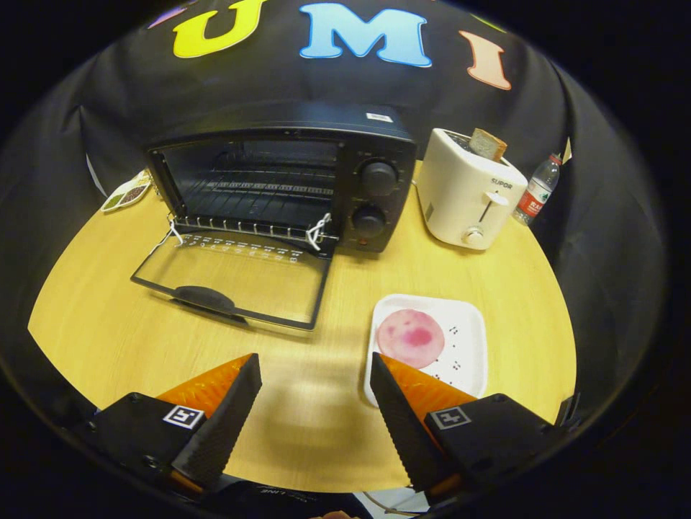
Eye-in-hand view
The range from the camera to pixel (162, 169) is 21.1 cm.
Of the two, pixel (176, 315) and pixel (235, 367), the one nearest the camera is pixel (235, 367).
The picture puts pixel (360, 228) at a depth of 25.9 cm.
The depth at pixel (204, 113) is 45.1 cm.
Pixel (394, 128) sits 19.6 cm from the camera.
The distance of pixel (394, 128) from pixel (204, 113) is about 63.0 cm.
